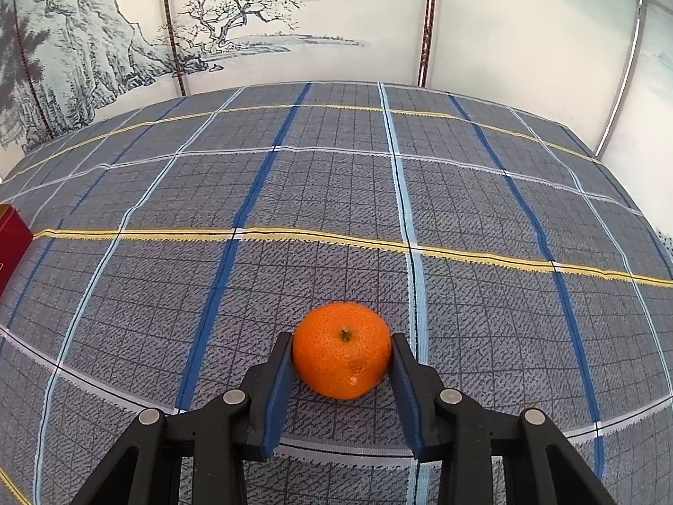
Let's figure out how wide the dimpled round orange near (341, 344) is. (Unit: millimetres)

roughly 36 millimetres

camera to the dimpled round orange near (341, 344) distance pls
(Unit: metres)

roughly 0.098 metres

